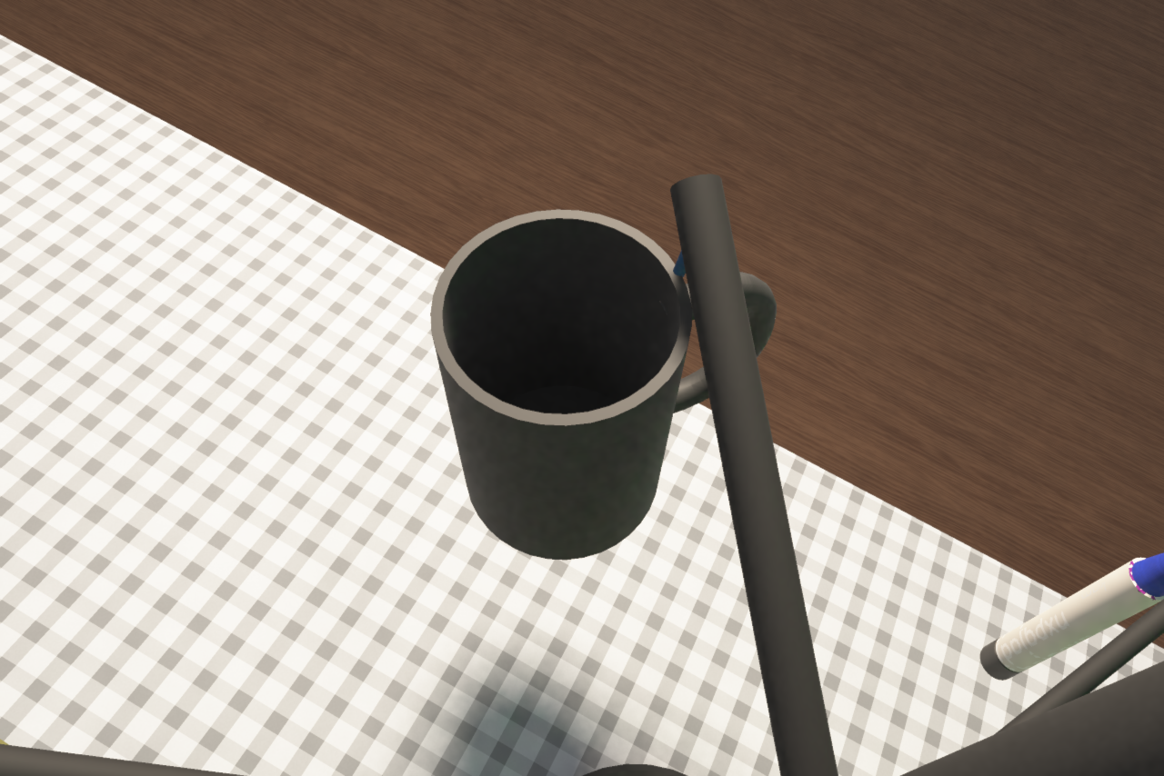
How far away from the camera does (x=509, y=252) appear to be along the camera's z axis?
9.90 inches

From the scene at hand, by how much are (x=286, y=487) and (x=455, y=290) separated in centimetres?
20.9

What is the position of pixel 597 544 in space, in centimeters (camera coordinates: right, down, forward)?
(0.5, 5.0, 28.8)

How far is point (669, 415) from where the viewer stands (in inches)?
9.74

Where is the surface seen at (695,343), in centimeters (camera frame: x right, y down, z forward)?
(20.2, -7.9, 162.3)

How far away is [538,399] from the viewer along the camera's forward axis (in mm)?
320

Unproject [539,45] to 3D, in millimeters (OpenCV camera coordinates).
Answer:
(-94, -757, 2015)

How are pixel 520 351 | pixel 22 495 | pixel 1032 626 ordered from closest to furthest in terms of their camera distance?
pixel 520 351 < pixel 1032 626 < pixel 22 495

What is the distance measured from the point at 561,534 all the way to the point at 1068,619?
6.84 inches

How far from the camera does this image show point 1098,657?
0.207 m

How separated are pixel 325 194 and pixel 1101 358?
1.535 m

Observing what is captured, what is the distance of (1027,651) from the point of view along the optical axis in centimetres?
32.4

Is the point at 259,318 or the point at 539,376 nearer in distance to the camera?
the point at 539,376

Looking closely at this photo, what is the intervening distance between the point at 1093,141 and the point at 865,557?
2.224 meters

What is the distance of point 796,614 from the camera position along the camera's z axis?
0.669 ft

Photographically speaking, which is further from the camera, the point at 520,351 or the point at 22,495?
the point at 22,495

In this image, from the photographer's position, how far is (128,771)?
146mm

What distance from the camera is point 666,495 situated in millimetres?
447

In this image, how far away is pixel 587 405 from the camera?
12.55 inches

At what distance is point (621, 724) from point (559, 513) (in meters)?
0.161

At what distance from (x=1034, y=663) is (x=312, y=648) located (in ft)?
0.908

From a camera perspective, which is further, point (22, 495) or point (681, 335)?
point (22, 495)

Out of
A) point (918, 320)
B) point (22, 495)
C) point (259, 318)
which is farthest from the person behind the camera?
point (918, 320)
